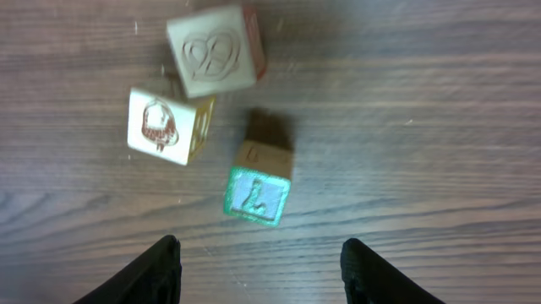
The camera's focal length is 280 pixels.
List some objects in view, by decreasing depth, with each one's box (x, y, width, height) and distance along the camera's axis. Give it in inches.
teal wooden block: [224, 141, 68, 85], 5.1 in
white wooden block: [128, 78, 88, 88], 4.8 in
white wooden block: [167, 5, 98, 92], 4.2 in

